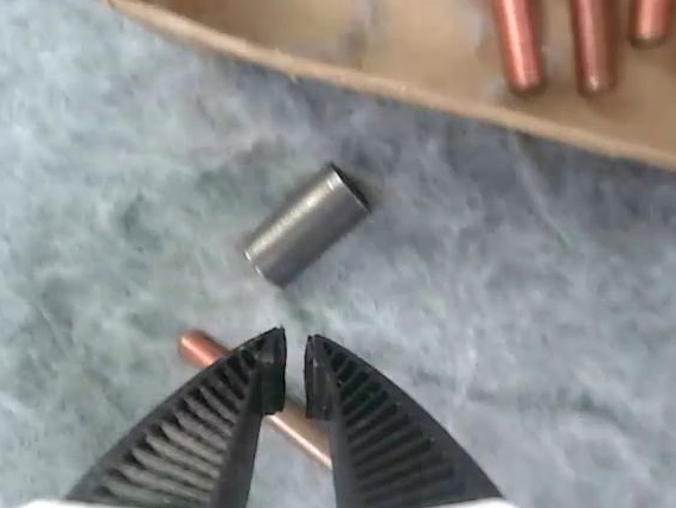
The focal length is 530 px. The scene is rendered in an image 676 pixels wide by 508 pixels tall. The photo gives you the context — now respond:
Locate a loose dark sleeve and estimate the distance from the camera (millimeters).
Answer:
(305,224), 145 millimeters

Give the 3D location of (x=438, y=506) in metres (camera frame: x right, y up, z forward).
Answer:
(0.015, -0.037, 0.078)

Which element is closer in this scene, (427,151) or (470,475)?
(470,475)

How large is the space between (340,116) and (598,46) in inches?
2.64

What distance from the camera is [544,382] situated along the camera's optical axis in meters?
0.15

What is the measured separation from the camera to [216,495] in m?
0.08

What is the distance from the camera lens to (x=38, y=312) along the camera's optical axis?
0.18 meters

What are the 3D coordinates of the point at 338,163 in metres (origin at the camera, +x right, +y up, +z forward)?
(0.000, 0.026, 0.154)

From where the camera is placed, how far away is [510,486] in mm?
153

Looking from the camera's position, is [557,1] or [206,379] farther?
[557,1]

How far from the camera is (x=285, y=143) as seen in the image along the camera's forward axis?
0.16 m

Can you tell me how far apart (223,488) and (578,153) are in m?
0.12

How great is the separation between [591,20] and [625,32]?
12 mm

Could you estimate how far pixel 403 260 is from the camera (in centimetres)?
15.3

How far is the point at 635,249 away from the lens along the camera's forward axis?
0.14m

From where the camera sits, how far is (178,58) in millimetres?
161

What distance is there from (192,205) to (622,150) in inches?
4.56

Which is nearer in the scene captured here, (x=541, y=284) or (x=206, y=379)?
(x=206, y=379)
